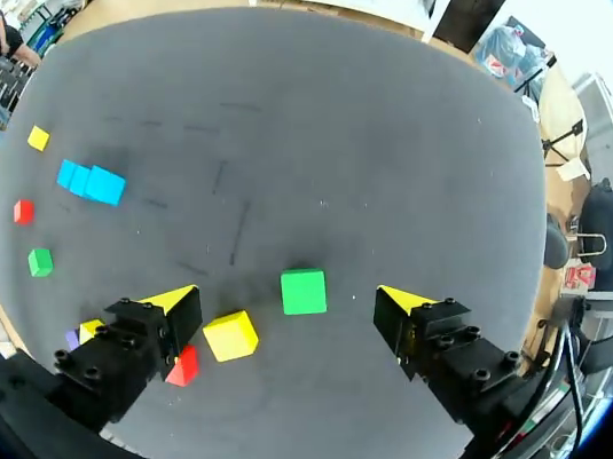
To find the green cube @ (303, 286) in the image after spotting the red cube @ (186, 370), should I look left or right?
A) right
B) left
A
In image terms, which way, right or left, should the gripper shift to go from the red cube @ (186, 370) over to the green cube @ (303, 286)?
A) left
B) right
B
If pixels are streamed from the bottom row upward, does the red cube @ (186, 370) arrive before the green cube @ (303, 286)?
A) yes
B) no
A
